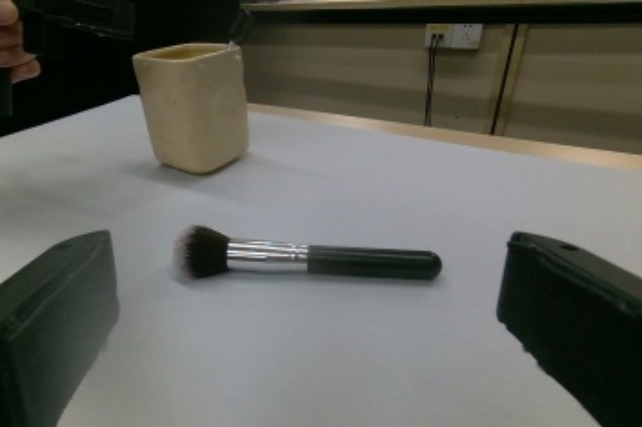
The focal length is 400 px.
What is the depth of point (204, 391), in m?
0.185
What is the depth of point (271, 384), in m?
0.186
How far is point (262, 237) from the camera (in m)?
0.291
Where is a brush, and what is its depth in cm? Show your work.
Pixel: (213, 255)
Endpoints: (177, 251), (433, 253)
Apparent size = sqrt((433 - 177)^2 + (253 - 251)^2) = 256 px
True size: about 15.6 cm
Distance = focal length * true size / apparent size = 400 * 15.6 / 256 = 24.4 cm
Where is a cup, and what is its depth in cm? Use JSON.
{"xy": [190, 75], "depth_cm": 33.2}
